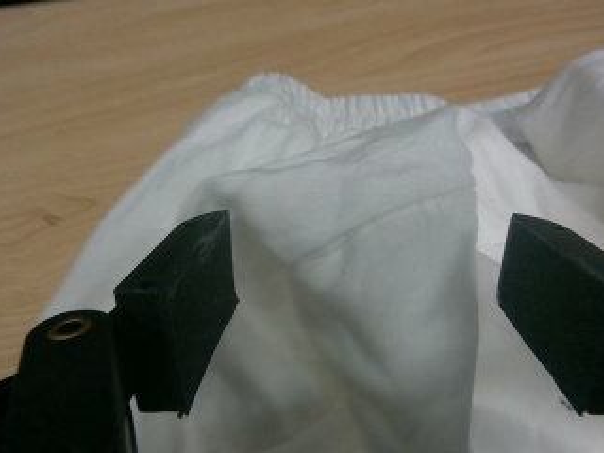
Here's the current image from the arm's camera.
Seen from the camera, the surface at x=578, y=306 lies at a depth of 0.074 m.
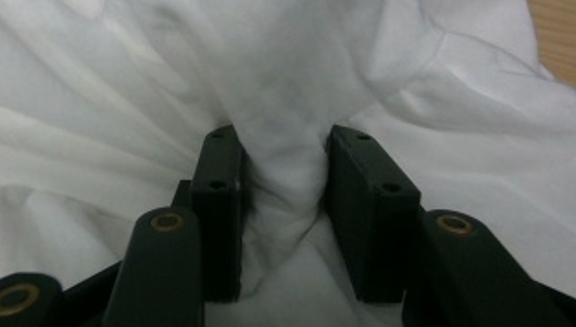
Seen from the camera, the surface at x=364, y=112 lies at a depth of 0.130 m.
